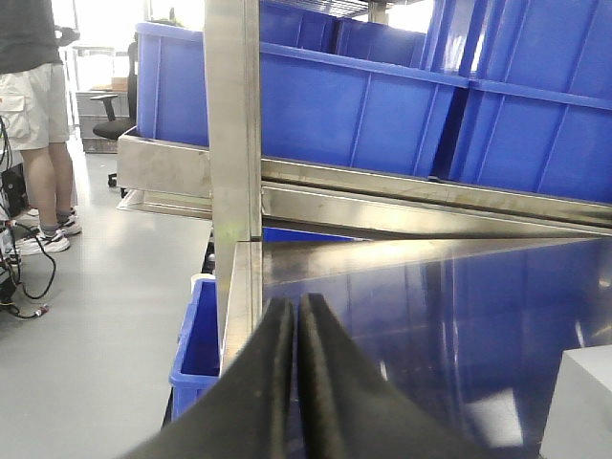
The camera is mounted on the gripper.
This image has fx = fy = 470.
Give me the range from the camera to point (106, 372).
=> 1.55 m
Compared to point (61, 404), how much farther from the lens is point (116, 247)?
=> 1.03 m
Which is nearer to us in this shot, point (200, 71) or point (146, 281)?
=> point (200, 71)
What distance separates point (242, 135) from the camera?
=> 0.58 m
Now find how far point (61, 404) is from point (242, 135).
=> 1.23 m
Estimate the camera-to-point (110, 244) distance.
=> 2.47 m
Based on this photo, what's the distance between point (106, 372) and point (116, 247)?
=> 1.00 m
